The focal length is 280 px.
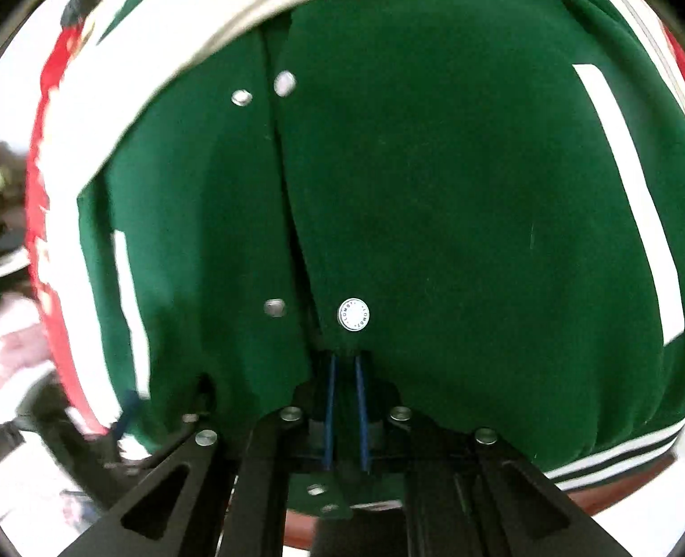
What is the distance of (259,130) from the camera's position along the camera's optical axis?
107 millimetres

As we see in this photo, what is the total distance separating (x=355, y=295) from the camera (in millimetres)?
106

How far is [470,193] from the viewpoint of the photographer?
0.096 meters

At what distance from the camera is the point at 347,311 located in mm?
107

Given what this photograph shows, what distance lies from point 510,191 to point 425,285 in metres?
0.053

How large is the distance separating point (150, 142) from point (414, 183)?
14.7cm

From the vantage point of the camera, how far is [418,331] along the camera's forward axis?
105 mm

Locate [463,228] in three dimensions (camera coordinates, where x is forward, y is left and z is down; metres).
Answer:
(0.098, -0.046, -0.019)

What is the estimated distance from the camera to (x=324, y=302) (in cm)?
10.8

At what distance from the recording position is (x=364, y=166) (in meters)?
0.101

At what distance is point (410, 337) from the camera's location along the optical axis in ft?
0.347

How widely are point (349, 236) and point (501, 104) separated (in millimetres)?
90

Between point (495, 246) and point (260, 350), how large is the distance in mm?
109

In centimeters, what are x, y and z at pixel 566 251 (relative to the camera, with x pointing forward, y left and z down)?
(9.1, -9.7, -1.3)

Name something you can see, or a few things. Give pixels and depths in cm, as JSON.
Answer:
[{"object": "white snap", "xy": [353, 314], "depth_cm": 10.7}]
